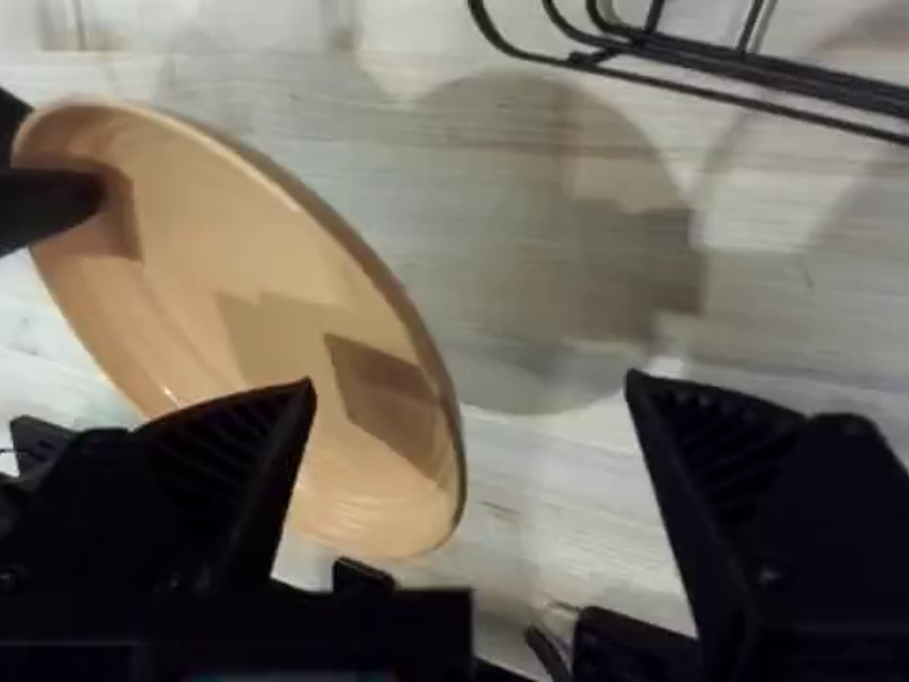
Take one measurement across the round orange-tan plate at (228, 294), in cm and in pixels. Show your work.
Actual size ≈ 16.2 cm
Edge pixels: (18, 137), (463, 493)
Size in pixels = √((463 - 18)² + (493 - 137)²) = 570 px
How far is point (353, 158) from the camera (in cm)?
37.5
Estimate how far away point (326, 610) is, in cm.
10.6
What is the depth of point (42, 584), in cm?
11.4
